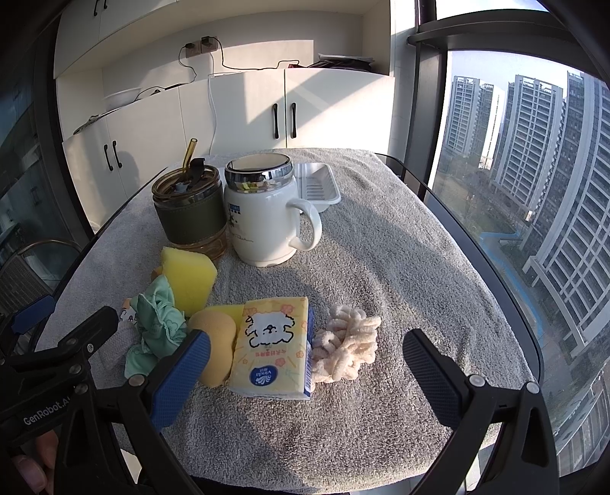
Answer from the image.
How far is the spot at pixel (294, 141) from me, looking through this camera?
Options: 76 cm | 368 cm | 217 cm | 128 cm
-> 76 cm
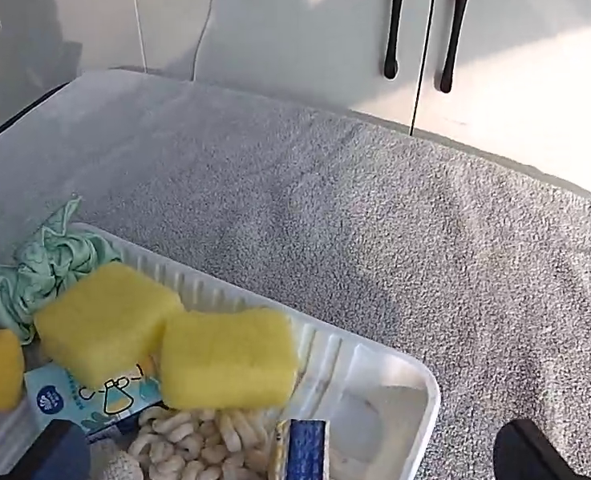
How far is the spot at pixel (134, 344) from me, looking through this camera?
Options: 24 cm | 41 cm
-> 24 cm
